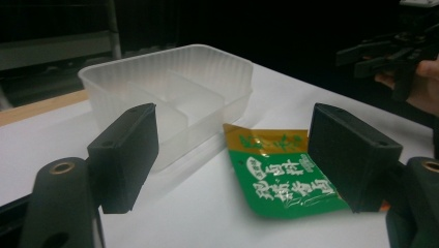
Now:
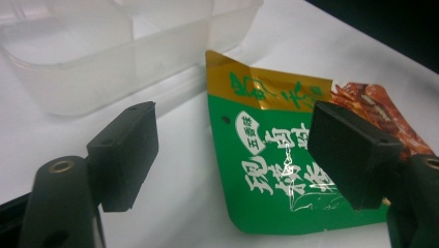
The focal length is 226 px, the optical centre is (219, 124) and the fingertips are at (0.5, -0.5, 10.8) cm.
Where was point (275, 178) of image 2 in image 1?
[274, 191]
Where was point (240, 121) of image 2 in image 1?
[249, 162]
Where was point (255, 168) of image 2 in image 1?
[261, 187]
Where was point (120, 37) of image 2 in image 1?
[182, 127]
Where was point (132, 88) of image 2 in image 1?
[184, 151]
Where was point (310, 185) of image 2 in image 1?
[295, 193]
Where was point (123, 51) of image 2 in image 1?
[183, 133]
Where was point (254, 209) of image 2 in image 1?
[263, 207]
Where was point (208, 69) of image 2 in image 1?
[226, 135]
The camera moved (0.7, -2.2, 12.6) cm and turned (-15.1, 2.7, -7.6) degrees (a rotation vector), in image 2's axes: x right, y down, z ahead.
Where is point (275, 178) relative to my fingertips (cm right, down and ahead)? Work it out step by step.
Same point in image 1: (274, 191)
Lens distortion: small
With the camera's turn undone = (274, 191) rotated by (15.1, -2.7, 7.6) degrees = (256, 135)
Disparity in y = 135 − 178 = -43 px
Pixels from centre = 135 − 124 = 11 px
Depth = (focal length × move down − pixels from centre × move ahead) ÷ disparity = (226 × (-2.2) − 11 × 12.6) ÷ (-43) = (-497.2 − 138.6) ÷ (-43) = -635.8 ÷ (-43) = 14.8 cm
Right of the camera = (x − centre x) × depth ÷ focal length = (275 − 219) × 14.8 ÷ 226 = 3.7 cm
Down from the camera = (y − centre y) × depth ÷ focal length = (178 − 124) × 14.8 ÷ 226 = 3.5 cm
Offset = (right, down, depth) − fingertips = (3.7, 3.5, 14.8) − (0.5, -0.5, 10.8) = (3.2, 4.0, 4.0) cm
Between the fingers? no
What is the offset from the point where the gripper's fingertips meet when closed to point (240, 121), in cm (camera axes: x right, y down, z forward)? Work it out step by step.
Same point in image 1: (249, 162)
Lens distortion: small, but there's too little parallax to triangulate reliably
Depth ≈ 17.6 cm
Right of the camera = (x − centre x) × depth ÷ focal length = (240 − 219) × 17.6 ÷ 226 = 1.6 cm
Down from the camera = (y − centre y) × depth ÷ focal length = (121 − 124) × 17.6 ÷ 226 = -0.2 cm
Offset = (right, down, depth) − fingertips = (1.6, -0.2, 17.6) − (0.5, -0.5, 10.8) = (1.1, 0.3, 6.8) cm
Between the fingers? no
